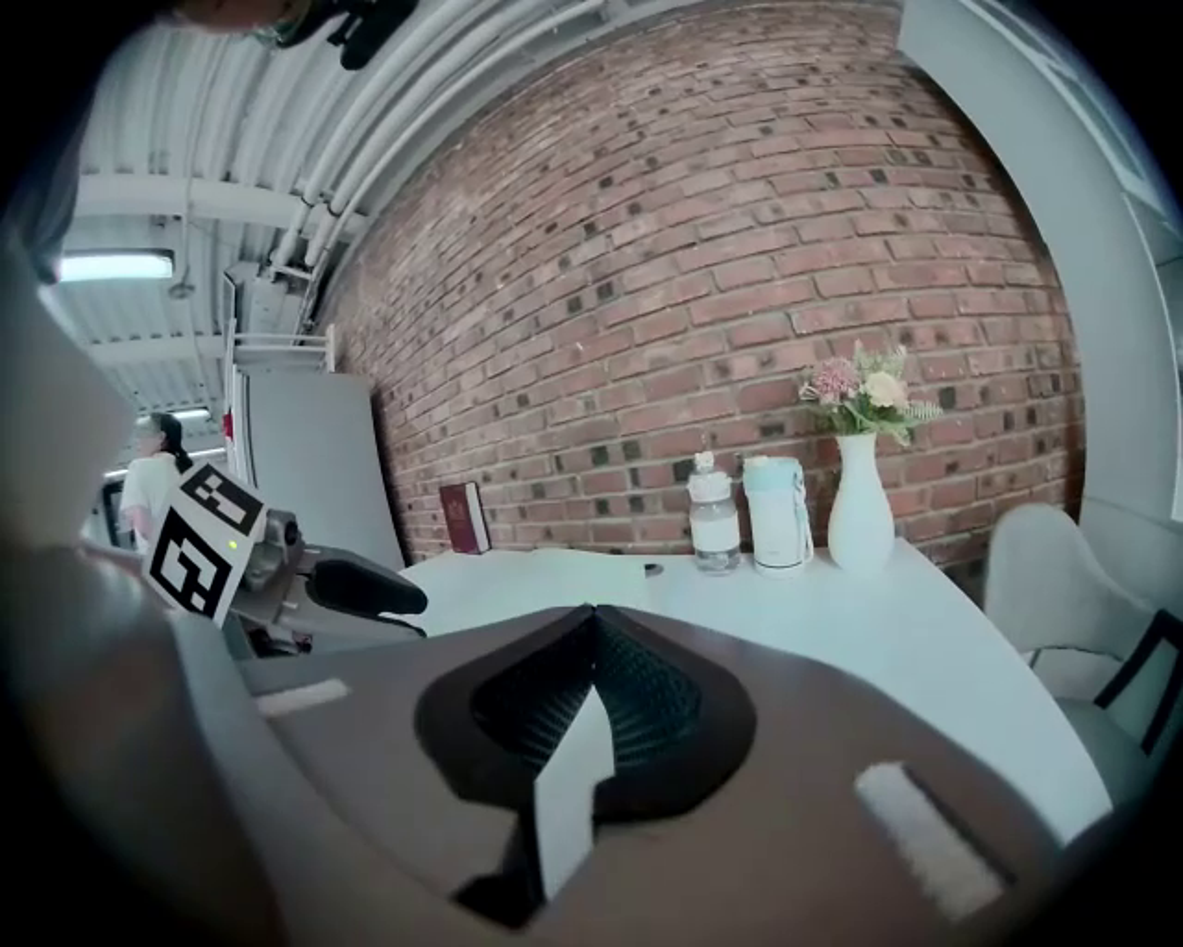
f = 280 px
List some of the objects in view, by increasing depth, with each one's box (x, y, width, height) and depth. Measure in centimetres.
- white blue tumbler: [743, 455, 70, 122], 34.6 cm
- clear glass bottle: [688, 451, 53, 124], 41.1 cm
- dark red book: [440, 483, 50, 72], 78.4 cm

